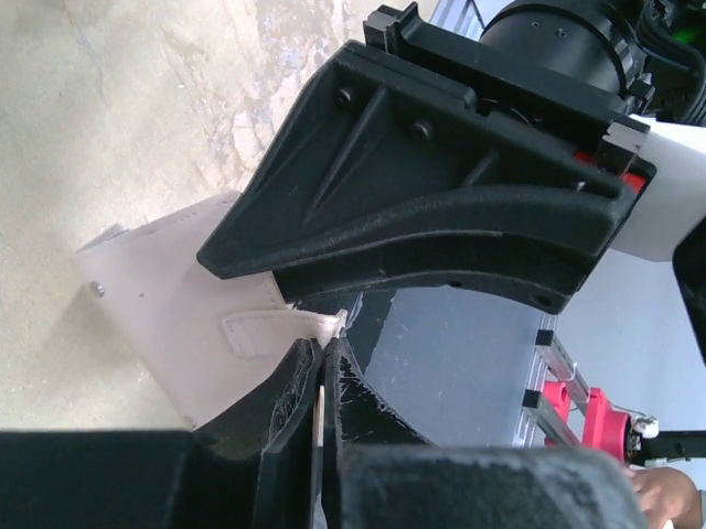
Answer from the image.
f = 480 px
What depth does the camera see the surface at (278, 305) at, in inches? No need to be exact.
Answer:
7 in
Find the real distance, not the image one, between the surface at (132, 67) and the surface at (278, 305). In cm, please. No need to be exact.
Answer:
23 cm
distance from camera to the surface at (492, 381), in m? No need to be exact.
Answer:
0.71 m
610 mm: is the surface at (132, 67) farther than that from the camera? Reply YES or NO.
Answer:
NO
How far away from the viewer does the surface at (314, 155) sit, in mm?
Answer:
155 mm
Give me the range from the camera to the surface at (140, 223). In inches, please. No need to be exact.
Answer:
12 in
